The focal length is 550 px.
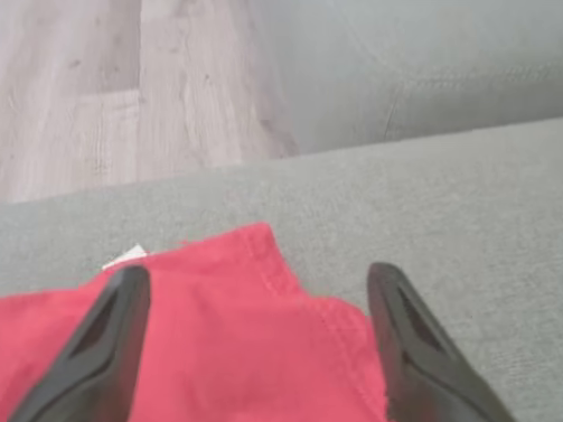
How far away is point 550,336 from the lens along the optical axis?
9.77 inches

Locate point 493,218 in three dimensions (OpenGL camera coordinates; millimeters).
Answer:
(117, -5, -309)

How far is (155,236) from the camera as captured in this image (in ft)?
1.07

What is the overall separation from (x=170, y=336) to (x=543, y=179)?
0.795ft

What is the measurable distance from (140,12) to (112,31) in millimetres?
109

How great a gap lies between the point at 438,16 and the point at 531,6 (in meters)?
0.09

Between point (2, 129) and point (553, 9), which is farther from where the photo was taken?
point (2, 129)

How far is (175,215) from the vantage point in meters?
0.34

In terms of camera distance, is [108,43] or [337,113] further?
[108,43]

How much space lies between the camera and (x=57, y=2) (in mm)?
1439

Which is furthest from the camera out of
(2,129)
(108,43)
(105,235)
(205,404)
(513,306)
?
(108,43)

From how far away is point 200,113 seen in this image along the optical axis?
1051mm

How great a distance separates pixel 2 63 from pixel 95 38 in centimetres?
21.6

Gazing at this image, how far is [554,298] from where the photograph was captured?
26.3 cm

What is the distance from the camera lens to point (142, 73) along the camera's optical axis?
3.816 feet

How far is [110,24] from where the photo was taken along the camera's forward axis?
133.8 cm

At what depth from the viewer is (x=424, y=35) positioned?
527mm

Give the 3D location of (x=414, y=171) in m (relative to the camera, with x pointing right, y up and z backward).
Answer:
(0.083, 0.024, -0.346)

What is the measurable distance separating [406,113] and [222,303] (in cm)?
33.5

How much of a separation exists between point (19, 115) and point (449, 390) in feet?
3.80

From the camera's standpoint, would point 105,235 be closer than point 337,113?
Yes

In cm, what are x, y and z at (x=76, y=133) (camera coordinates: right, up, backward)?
(-38.4, 14.5, -102.2)

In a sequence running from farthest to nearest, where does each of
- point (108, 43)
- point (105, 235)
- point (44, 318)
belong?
1. point (108, 43)
2. point (105, 235)
3. point (44, 318)
